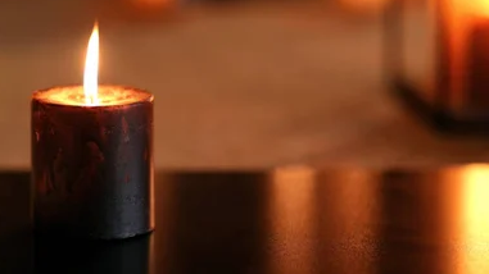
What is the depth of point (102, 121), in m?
1.063
